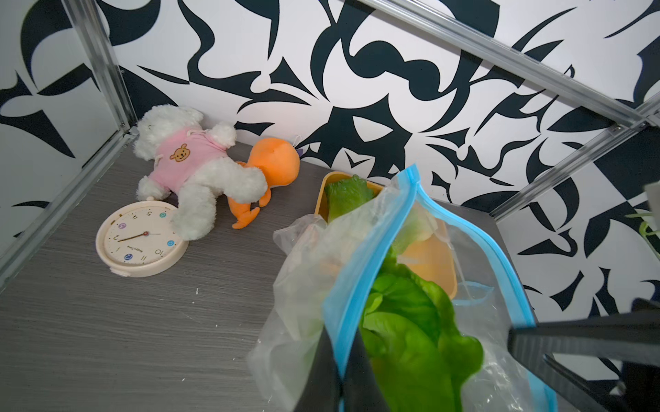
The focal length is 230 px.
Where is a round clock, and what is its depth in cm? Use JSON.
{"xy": [141, 238], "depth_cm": 39.0}
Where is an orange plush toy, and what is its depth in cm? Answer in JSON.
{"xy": [275, 163], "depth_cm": 49.9}
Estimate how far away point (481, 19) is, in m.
0.436
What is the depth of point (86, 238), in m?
0.389
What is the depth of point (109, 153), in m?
0.497
